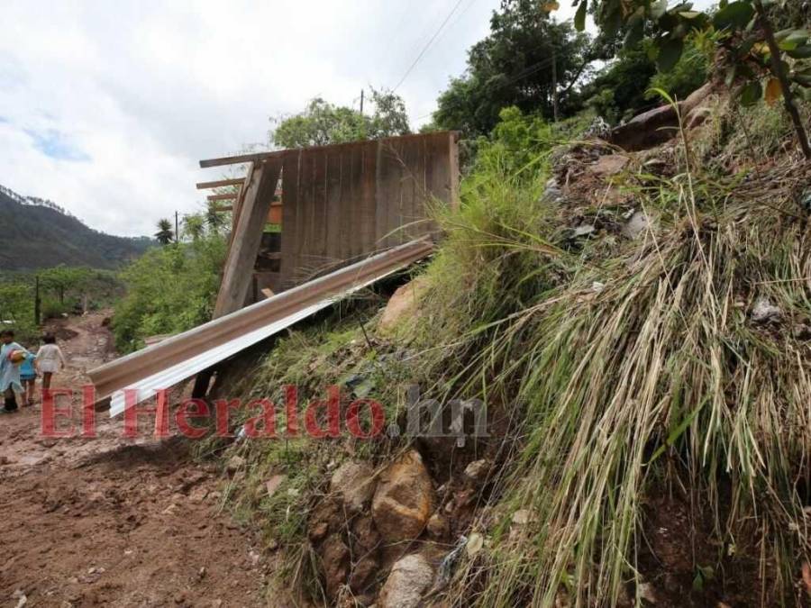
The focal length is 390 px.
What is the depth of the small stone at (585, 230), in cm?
181.2
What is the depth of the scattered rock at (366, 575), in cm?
138.4
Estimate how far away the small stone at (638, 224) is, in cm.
170.4
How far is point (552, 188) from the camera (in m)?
2.264
